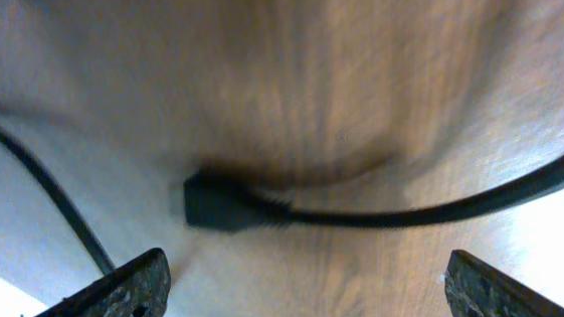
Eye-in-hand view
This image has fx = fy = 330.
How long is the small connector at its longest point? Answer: The true length of the small connector, not its pixel size, is 0.044 m.
